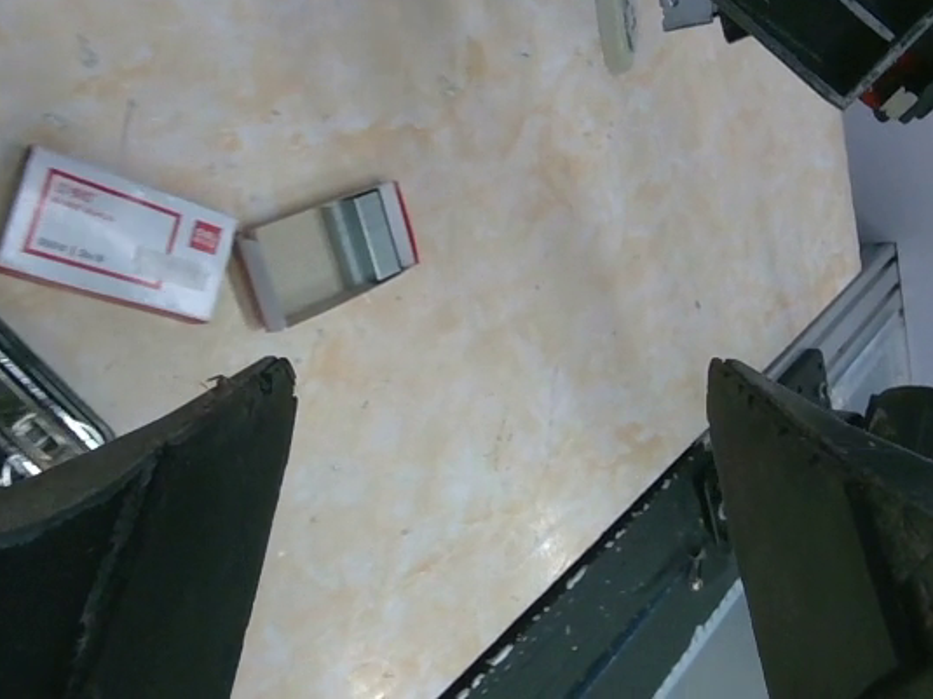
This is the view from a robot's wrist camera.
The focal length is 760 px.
(1) If the hand keeps moving straight where it points, how far until the fingertips are level with the red-and-white box at pixel (108, 237)?
A) 4.6cm B) 8.2cm
Solution: B
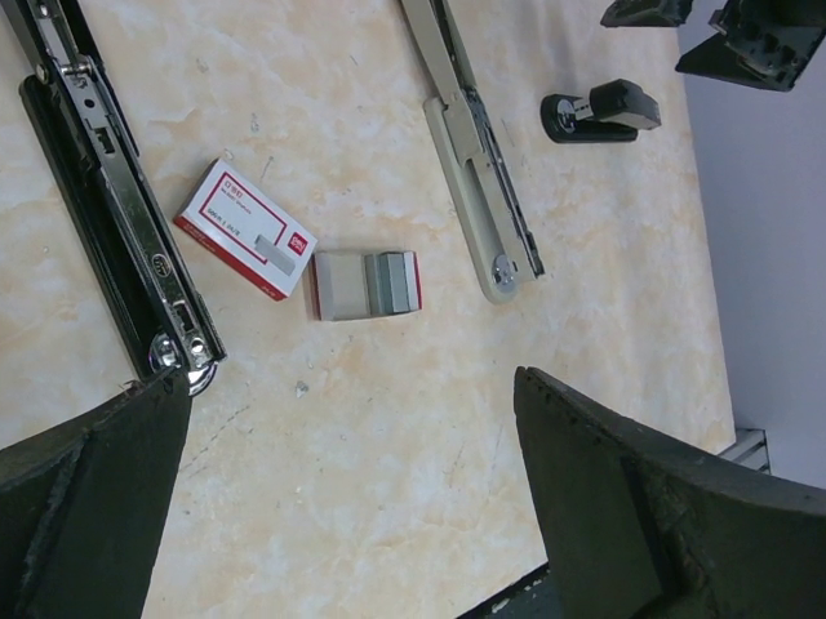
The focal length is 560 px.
(2) If the hand keeps moving straight where it points, how far until the fingertips are level with the red-and-white box at pixel (234, 219)?
A) 4.9cm B) 12.9cm C) 7.9cm
Solution: B
